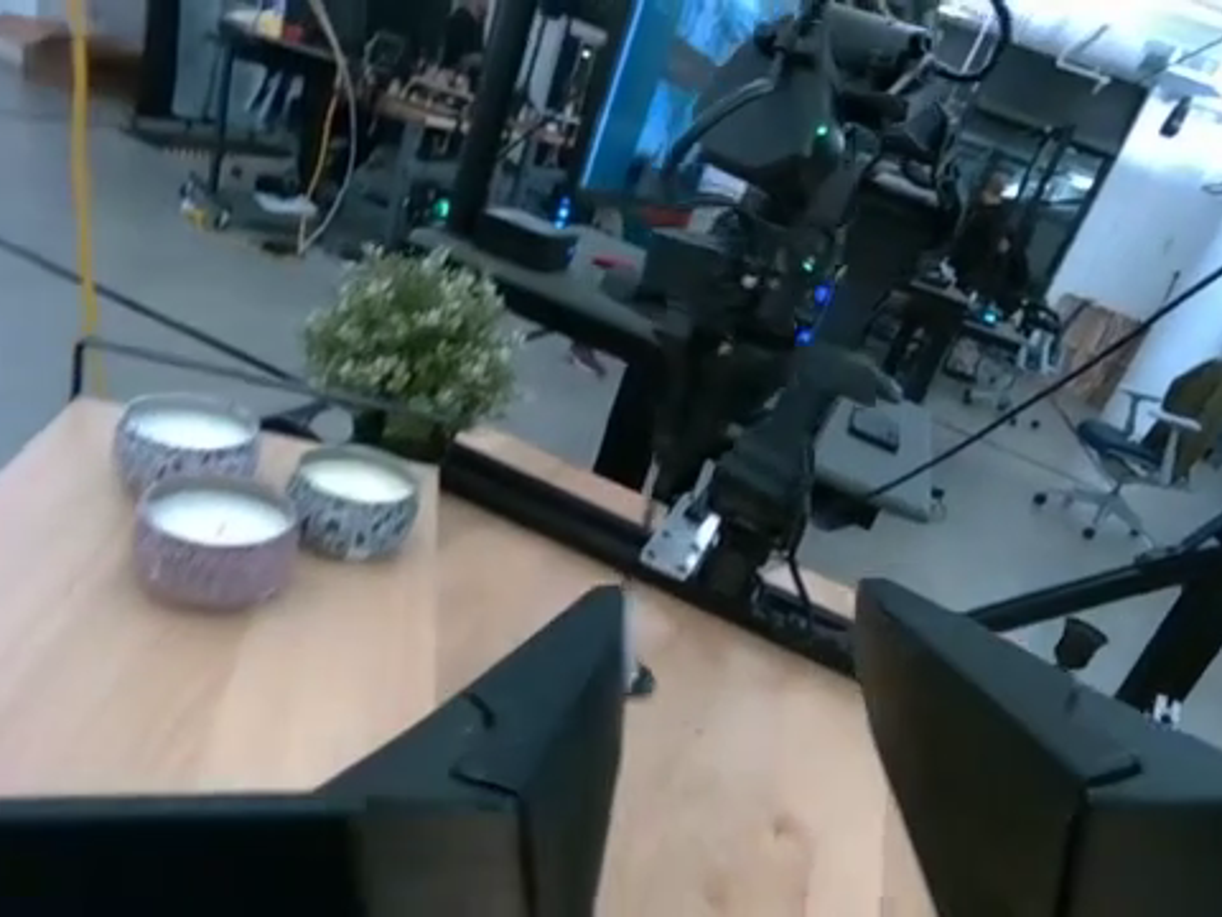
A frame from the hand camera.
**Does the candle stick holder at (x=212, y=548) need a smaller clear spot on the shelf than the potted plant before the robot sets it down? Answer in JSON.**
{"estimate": "yes"}

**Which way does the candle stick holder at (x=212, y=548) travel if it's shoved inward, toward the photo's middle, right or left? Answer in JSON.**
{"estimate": "right"}

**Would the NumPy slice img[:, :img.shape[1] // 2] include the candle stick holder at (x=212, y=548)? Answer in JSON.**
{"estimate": "yes"}

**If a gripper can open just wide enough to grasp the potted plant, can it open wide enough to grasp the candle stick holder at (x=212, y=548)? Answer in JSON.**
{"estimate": "yes"}

